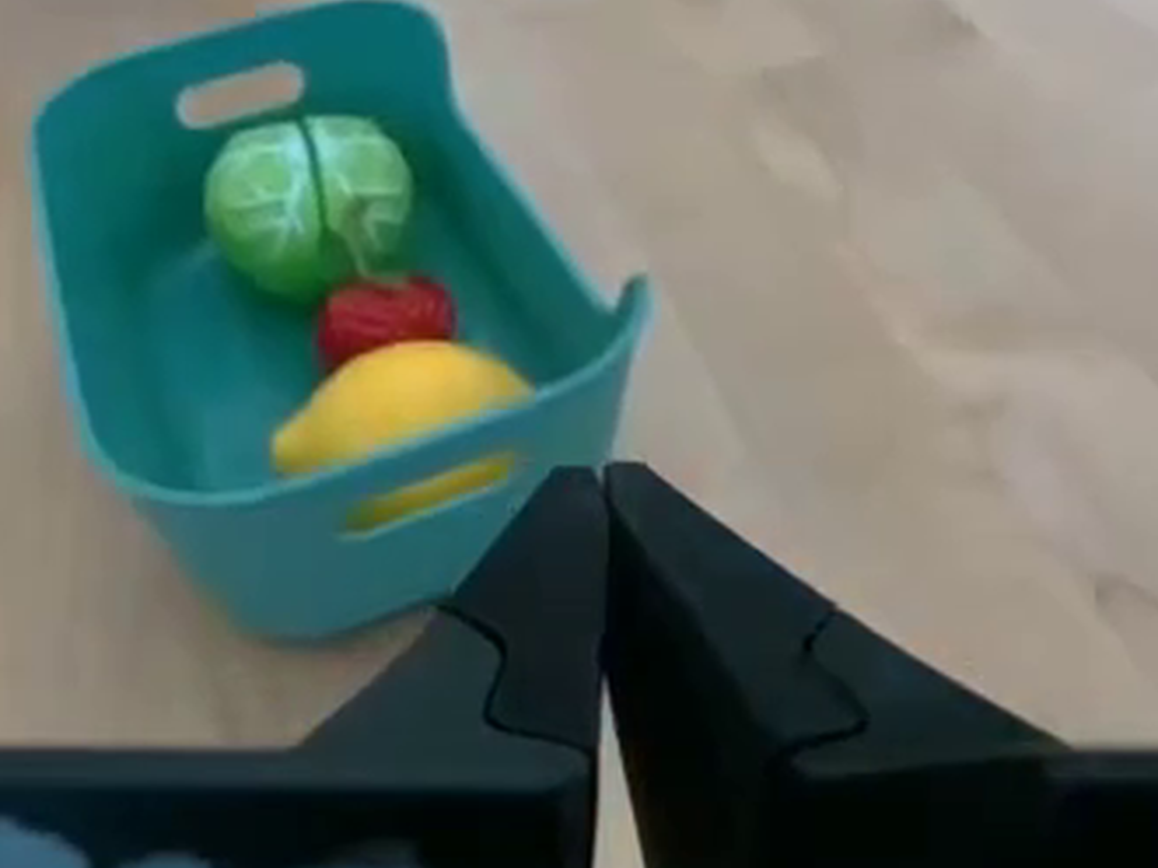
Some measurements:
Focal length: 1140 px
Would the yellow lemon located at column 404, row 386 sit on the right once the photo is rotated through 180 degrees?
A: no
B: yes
B

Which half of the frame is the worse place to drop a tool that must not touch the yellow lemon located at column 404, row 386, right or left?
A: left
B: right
A

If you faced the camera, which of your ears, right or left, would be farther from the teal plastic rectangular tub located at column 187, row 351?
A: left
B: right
A

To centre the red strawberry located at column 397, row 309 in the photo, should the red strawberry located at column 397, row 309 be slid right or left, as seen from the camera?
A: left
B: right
B

